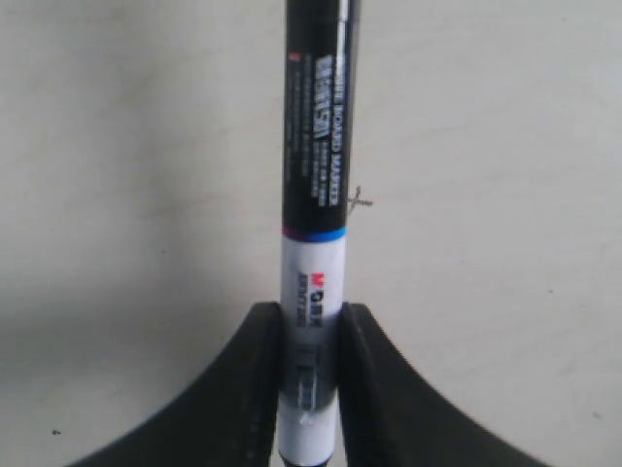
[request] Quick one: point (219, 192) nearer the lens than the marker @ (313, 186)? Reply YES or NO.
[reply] NO
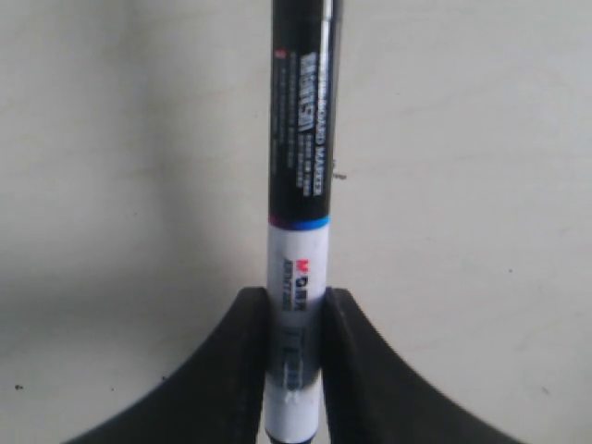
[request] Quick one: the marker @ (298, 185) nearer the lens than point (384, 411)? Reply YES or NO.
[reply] NO
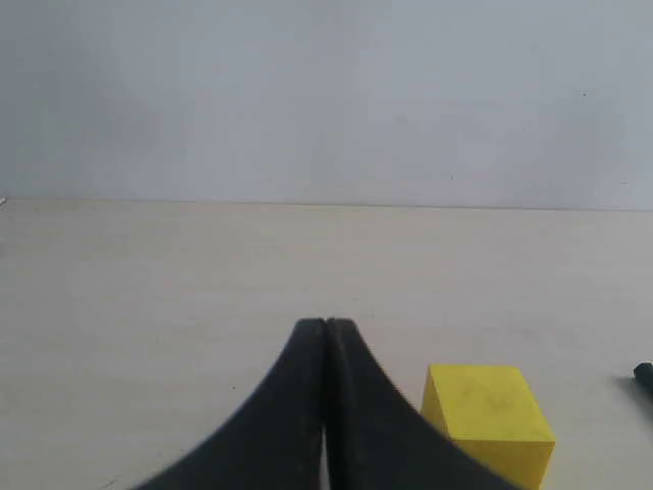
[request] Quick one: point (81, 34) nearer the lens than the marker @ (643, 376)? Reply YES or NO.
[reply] NO
